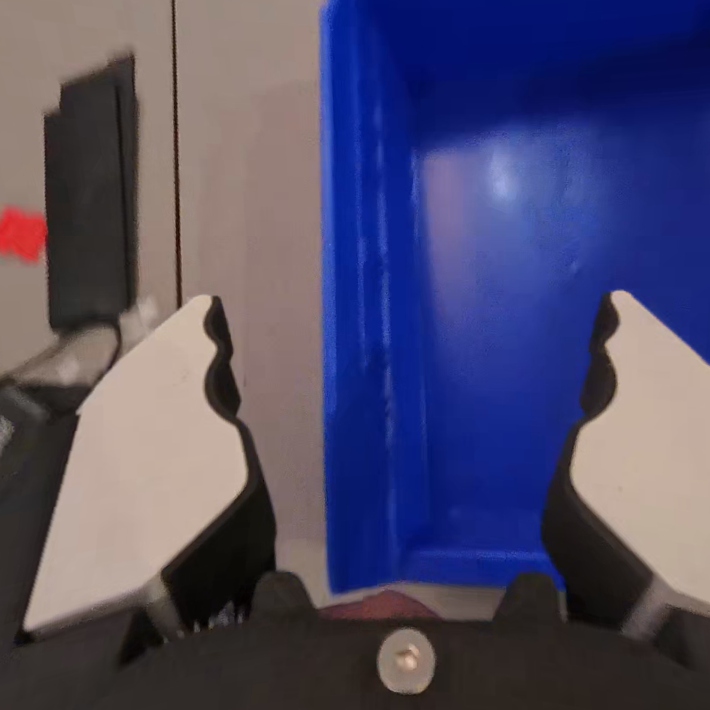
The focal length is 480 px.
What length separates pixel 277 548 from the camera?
30.0 cm

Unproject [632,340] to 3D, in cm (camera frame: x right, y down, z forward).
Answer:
(6.0, -0.3, 9.5)

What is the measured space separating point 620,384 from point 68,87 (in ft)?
1.586

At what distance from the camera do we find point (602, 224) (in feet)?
0.805

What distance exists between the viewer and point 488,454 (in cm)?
25.9

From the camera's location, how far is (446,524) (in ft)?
0.868

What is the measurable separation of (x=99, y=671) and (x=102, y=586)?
0.033ft

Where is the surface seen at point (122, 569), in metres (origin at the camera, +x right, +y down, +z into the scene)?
(-0.028, 0.027, 0.067)

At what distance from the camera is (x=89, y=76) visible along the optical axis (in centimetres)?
40.3

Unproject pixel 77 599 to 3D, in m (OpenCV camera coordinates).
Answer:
(-0.032, 0.029, 0.064)

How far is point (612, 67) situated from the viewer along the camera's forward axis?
0.250 m

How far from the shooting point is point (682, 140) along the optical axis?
0.234m

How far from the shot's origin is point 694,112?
23.2 cm

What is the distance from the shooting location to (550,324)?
25.2 cm
